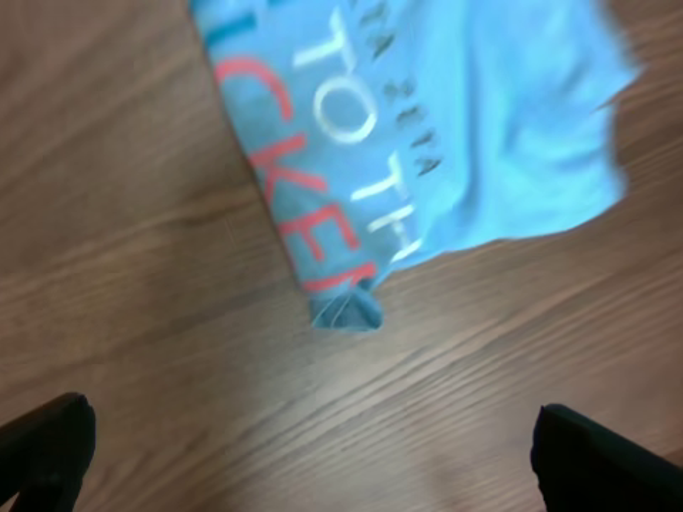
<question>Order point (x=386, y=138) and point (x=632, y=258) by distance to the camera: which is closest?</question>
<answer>point (x=386, y=138)</answer>
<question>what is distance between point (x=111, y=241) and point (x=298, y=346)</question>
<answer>~14.9 centimeters</answer>
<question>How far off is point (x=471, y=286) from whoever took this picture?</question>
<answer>~34.3 centimeters</answer>
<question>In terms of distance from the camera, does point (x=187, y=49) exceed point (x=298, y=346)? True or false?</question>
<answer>false</answer>
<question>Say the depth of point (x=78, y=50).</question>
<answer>~26.9 centimeters</answer>
